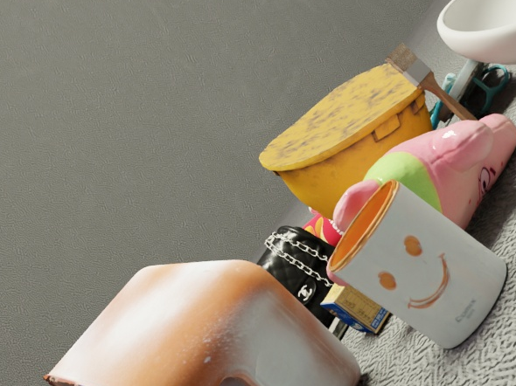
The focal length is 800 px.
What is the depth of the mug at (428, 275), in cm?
59.1
